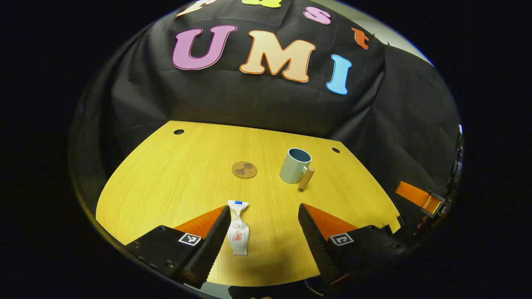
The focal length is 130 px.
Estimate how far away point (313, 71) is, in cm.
53.4
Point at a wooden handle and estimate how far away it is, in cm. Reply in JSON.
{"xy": [309, 173], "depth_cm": 32.4}
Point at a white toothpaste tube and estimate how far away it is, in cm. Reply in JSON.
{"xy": [239, 229], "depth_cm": 22.5}
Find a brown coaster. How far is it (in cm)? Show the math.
Pixel: (242, 169)
Edge pixels: (232, 170), (257, 170)
Size in pixels = 257 - 232 = 25 px
Actual size ≈ 7.8 cm
Distance = focal length · actual size / size in pixels = 130 · 7.8 / 25 = 40.6 cm
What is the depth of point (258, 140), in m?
0.592
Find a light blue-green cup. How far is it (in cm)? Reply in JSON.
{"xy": [289, 173], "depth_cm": 37.7}
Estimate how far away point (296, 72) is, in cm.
53.4
